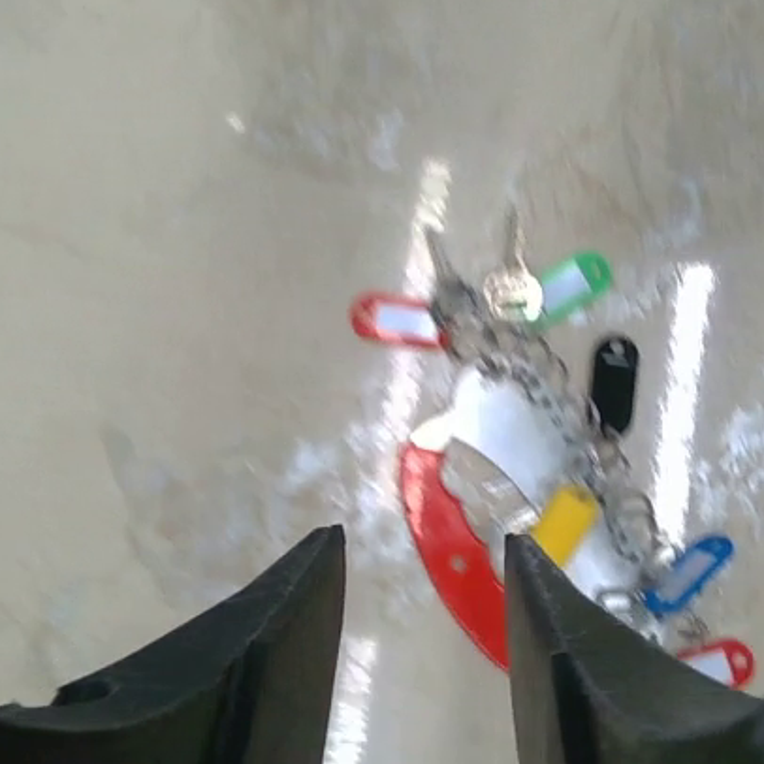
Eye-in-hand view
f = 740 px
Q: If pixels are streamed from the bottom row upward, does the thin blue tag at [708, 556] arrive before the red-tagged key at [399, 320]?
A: yes
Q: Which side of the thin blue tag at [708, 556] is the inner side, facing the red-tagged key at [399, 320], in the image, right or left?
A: left
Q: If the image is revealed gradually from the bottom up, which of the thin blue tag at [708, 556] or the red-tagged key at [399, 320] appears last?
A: the red-tagged key
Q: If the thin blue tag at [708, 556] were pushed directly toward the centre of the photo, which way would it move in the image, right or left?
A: left
